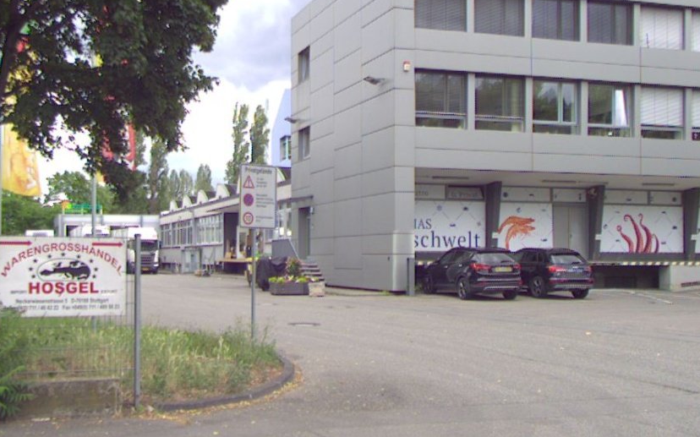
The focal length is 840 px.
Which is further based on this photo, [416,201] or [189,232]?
[189,232]

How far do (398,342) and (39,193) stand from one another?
8904 millimetres

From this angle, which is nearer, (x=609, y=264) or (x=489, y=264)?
(x=489, y=264)

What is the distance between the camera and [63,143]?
30.7ft

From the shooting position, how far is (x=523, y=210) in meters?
35.8

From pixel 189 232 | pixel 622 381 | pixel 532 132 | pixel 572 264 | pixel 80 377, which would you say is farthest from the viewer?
pixel 189 232

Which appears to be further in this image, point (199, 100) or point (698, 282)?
point (698, 282)

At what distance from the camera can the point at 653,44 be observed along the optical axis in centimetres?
3480

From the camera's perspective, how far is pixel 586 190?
1459 inches

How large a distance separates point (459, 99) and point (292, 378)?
2680 centimetres

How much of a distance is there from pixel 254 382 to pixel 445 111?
916 inches

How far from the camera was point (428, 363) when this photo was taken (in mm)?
12866

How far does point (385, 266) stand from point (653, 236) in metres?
13.7

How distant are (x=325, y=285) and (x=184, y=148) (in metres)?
24.9

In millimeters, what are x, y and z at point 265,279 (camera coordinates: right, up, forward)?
(-3527, -2431, 34491)

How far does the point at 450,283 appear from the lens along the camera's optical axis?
1160 inches

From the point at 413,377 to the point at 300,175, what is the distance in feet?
95.4

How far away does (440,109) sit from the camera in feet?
104

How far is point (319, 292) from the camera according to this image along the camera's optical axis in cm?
3031

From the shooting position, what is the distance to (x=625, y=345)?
1576 centimetres

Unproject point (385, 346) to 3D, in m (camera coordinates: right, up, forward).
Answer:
(0.60, -2.18, 14.93)

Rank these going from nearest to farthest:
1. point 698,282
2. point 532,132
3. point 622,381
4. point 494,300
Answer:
point 622,381 < point 494,300 < point 532,132 < point 698,282

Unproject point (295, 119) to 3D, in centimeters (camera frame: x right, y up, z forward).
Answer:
(-267, 449, 3991)
